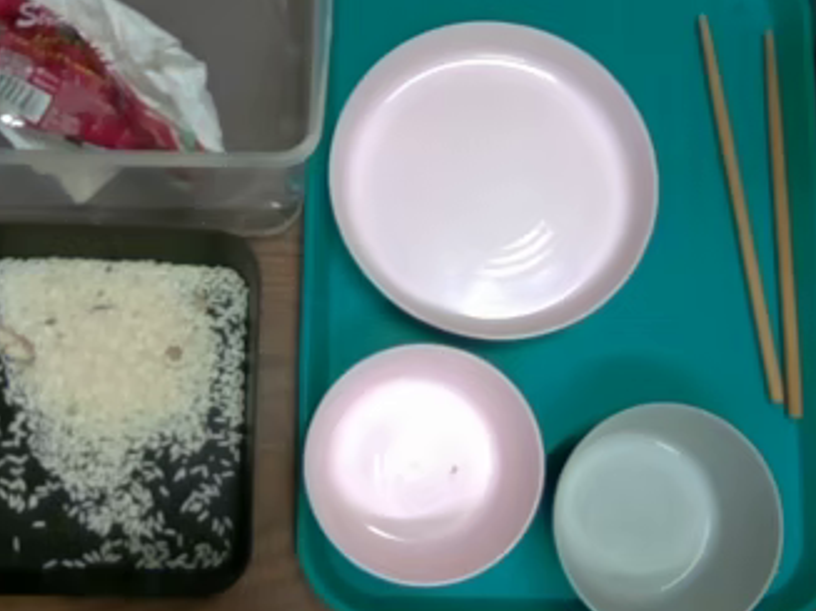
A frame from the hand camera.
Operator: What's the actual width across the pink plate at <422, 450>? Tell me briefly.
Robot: 4.7 inches wide.
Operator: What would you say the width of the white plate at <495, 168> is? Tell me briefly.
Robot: Maybe 7.3 inches.
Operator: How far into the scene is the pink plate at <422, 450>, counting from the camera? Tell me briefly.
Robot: It's 17.7 inches away.
